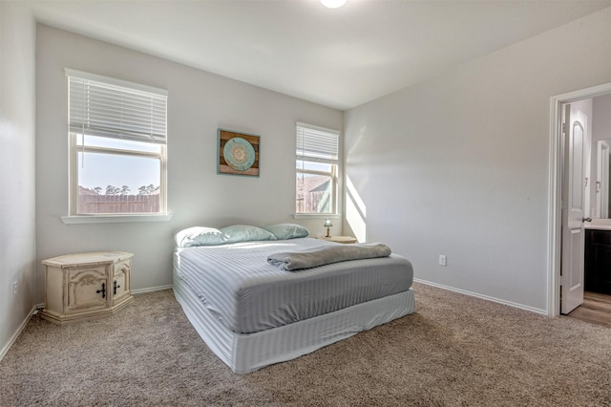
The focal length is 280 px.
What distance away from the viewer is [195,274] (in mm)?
2318

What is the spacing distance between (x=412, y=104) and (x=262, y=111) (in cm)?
209

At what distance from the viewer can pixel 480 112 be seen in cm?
313

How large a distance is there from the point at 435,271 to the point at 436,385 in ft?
7.17

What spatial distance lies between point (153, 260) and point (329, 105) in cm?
348

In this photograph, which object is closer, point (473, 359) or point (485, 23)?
point (473, 359)

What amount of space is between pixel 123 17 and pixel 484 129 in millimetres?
3746

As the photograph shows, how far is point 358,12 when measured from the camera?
7.89ft

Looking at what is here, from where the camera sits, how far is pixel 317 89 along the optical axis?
4039 mm

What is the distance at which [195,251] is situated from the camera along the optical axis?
2658mm

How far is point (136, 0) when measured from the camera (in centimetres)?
230

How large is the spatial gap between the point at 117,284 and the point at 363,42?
10.9 feet

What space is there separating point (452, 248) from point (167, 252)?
3.39m

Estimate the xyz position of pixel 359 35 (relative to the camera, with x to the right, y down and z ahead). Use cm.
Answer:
(52, -162, 273)

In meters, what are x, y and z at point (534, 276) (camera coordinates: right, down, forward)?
(2.23, 0.71, 2.74)

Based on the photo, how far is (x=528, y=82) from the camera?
277 cm

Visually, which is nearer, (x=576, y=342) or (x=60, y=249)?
(x=576, y=342)

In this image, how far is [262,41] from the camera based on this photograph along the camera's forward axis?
2840 mm

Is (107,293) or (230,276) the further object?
(107,293)

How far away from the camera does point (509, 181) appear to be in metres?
2.91

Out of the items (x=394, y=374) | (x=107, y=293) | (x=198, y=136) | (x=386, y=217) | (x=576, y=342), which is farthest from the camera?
(x=386, y=217)

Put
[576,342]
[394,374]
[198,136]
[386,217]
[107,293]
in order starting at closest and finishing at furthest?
1. [394,374]
2. [576,342]
3. [107,293]
4. [198,136]
5. [386,217]

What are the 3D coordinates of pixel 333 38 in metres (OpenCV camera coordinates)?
(0.28, -1.62, 2.78)
